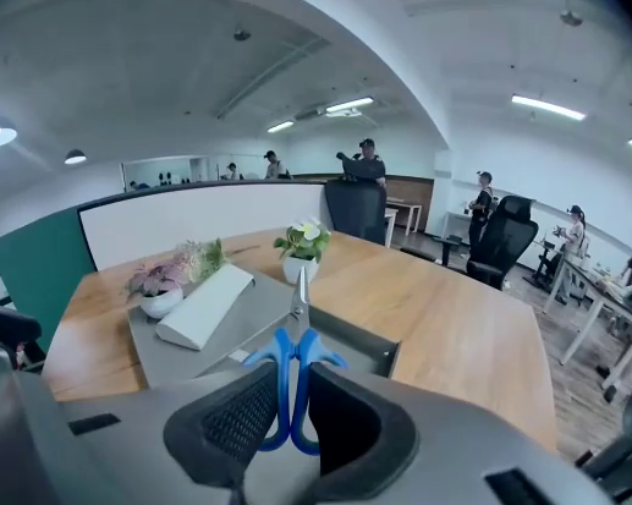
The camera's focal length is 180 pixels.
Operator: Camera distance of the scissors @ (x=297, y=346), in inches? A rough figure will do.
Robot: Approximately 4 inches.
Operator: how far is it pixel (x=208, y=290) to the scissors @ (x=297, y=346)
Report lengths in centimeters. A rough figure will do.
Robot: Somewhere around 18 centimeters.
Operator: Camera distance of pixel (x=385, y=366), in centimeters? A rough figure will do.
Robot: 21 centimeters or so.
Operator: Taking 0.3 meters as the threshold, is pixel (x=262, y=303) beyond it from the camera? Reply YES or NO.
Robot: NO
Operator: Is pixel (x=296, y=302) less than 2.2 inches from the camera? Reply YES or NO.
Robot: NO
